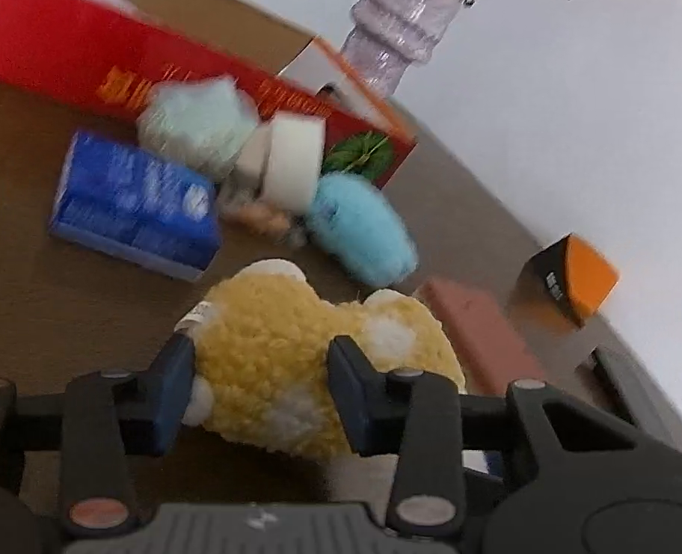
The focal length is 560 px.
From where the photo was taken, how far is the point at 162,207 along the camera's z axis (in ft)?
0.776

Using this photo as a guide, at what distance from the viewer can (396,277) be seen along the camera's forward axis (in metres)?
0.355

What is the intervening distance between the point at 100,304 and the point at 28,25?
172mm

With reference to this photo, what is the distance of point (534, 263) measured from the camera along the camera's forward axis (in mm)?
652

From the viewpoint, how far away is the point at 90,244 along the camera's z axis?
22.4cm

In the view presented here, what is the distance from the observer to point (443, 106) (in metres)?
0.950

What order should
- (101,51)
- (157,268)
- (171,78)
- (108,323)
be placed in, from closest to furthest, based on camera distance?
(108,323)
(157,268)
(101,51)
(171,78)

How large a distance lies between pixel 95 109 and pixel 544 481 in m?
0.325

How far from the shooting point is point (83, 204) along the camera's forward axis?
0.212 metres

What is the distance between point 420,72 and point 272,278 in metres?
0.932

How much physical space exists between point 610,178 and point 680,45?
22.5 cm

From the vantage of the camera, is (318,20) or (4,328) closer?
(4,328)

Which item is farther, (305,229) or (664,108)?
(664,108)

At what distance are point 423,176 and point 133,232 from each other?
0.484m

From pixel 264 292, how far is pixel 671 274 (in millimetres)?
693

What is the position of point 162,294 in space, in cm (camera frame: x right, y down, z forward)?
(-7.7, 0.8, 23.6)

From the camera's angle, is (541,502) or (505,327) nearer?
(541,502)

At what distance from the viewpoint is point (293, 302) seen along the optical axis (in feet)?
0.492

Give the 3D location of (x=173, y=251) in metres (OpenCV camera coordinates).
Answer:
(-0.074, -0.011, 0.242)

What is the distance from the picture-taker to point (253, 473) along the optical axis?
19.5cm

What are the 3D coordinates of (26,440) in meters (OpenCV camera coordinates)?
(-0.051, 0.029, 0.080)

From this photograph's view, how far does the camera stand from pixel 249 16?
0.522 m

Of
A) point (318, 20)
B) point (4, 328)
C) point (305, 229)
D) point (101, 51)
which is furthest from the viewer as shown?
point (318, 20)
